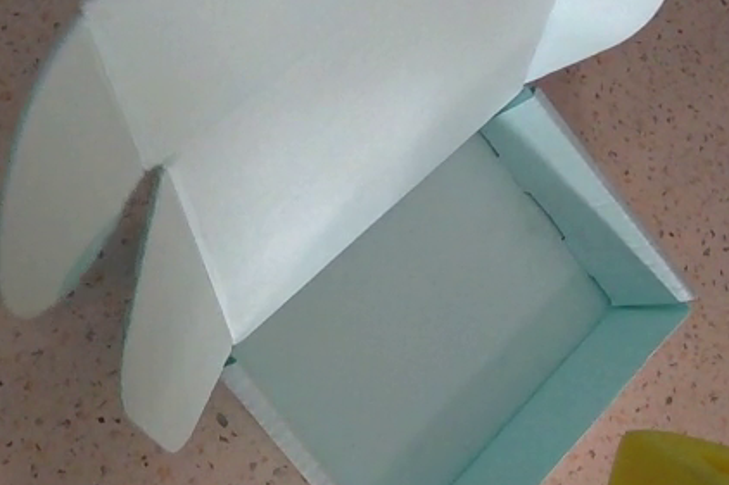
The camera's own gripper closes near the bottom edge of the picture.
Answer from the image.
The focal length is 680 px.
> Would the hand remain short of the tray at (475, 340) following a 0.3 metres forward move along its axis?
nope
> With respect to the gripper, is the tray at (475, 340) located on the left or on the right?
right
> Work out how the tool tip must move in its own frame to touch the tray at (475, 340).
right by 0.072 metres, down by 0.094 metres and forward by 0.151 metres
